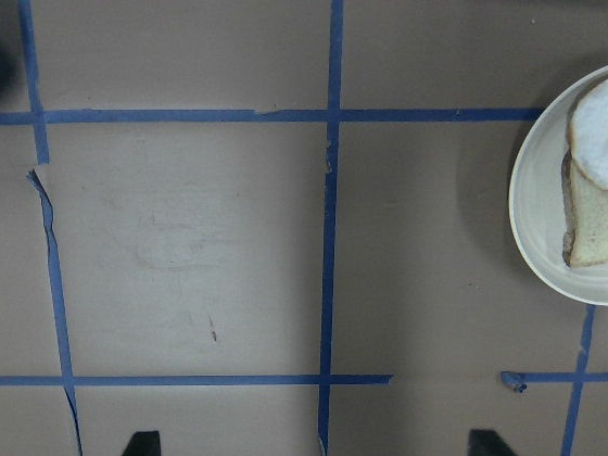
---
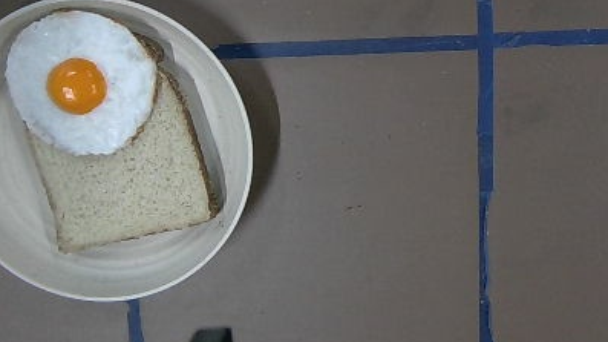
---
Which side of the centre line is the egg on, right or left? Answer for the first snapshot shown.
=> right
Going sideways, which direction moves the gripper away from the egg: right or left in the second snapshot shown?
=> right
